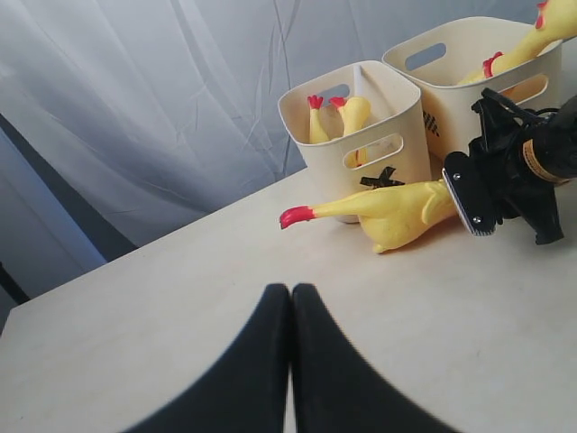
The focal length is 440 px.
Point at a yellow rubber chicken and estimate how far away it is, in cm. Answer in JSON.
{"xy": [395, 214], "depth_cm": 52.4}
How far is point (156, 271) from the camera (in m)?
0.721
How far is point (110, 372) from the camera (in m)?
0.572
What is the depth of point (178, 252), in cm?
74.6
